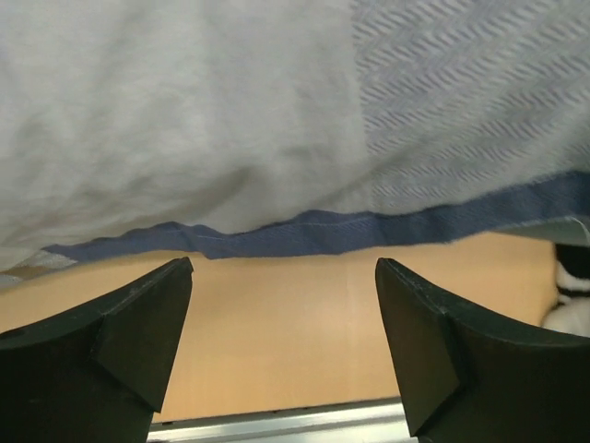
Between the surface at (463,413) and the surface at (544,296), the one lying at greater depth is the surface at (544,296).
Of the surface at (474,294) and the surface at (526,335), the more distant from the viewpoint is the surface at (474,294).
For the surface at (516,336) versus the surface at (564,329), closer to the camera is the surface at (516,336).
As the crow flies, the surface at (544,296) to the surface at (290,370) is 312 mm.
